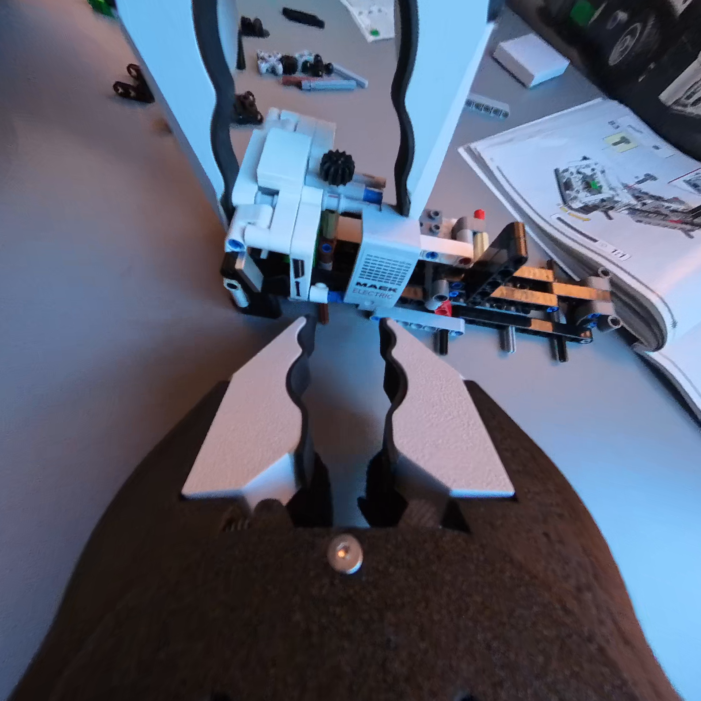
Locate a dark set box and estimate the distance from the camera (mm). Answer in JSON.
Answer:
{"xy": [625, 38], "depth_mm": 250}

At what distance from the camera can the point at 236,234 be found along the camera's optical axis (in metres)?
0.105

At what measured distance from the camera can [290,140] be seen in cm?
11.5

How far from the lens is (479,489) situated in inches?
2.49

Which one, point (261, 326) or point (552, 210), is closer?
point (261, 326)

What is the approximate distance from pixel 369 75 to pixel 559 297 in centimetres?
23.5

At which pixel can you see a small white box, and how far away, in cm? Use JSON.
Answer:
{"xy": [531, 64], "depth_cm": 25.9}

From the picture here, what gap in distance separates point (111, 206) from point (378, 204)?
0.163 m

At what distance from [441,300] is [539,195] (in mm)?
149

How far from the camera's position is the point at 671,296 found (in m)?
0.169

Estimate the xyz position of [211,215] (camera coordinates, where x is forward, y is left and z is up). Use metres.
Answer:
(0.179, 0.085, 0.082)

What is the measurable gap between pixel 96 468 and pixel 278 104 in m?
0.258

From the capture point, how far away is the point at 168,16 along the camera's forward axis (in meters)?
0.073

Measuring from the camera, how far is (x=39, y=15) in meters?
0.217

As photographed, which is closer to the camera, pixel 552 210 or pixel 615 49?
pixel 552 210

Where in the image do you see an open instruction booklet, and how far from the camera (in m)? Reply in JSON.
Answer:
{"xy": [569, 190], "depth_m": 0.221}

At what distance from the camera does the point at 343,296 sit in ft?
0.465

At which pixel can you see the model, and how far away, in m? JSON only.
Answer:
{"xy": [288, 212], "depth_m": 0.110}

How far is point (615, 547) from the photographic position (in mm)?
144

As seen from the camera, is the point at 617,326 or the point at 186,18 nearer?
the point at 186,18

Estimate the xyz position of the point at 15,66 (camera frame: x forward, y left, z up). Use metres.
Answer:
(0.198, 0.226, 0.191)
